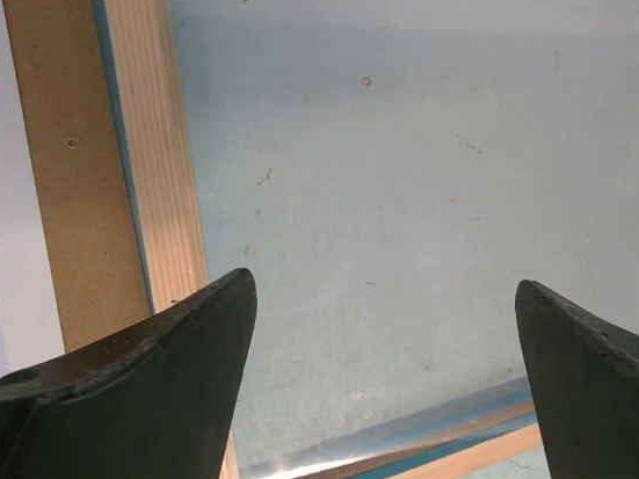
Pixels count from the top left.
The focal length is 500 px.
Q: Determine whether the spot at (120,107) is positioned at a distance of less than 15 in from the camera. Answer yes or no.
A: yes
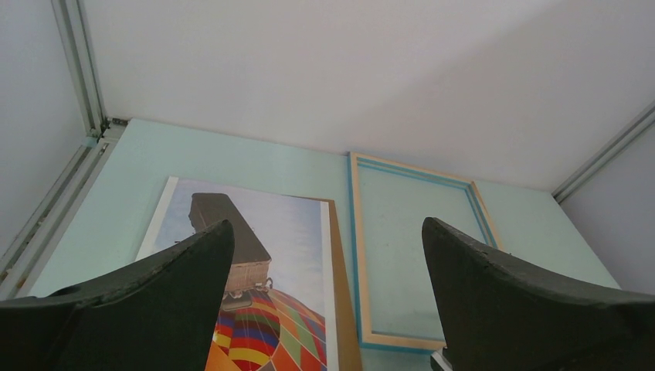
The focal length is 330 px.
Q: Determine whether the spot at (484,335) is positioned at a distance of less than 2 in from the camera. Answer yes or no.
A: no
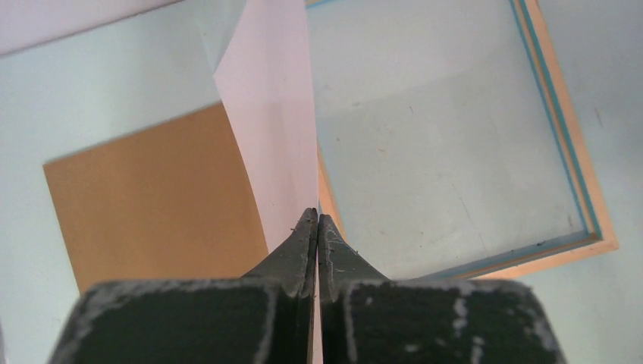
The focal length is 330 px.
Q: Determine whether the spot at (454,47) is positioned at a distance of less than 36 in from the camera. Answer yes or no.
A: yes
